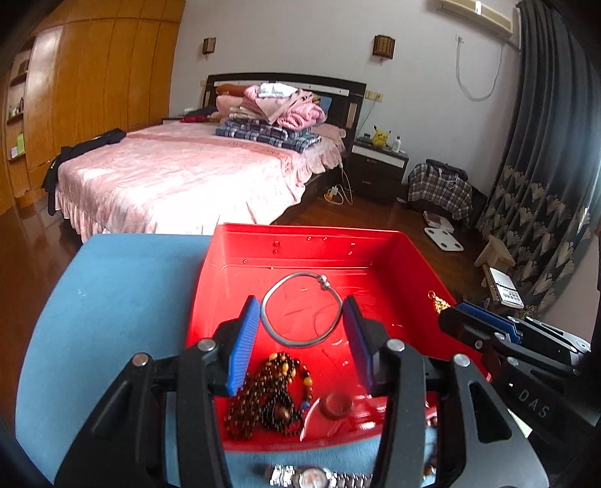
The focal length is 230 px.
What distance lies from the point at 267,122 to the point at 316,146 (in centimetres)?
39.8

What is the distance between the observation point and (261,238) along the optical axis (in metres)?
0.275

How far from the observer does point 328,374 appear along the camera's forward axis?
0.193 m

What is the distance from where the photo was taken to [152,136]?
48.43 inches

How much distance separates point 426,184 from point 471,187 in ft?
1.634

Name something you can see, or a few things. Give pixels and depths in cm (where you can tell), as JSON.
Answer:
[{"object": "red plastic tray", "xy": [210, 285], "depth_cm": 21.9}, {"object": "round silver bangle", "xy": [301, 308]}]

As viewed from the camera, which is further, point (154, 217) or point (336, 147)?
point (336, 147)

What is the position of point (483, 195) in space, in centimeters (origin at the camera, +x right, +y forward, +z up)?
(171.2, 163.7, 47.8)

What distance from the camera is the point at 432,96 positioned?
5.089 ft

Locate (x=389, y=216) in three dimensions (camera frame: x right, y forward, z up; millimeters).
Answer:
(698, 1738, 237)

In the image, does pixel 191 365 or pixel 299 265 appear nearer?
pixel 191 365

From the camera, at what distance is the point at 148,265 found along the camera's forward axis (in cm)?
26.6

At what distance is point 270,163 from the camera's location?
0.944 metres

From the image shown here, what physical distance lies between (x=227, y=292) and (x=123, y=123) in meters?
3.304

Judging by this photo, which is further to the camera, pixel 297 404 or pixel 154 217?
pixel 154 217

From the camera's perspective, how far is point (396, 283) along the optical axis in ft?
0.961

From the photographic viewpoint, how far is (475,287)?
1.145 meters

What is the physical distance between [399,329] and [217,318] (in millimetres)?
208
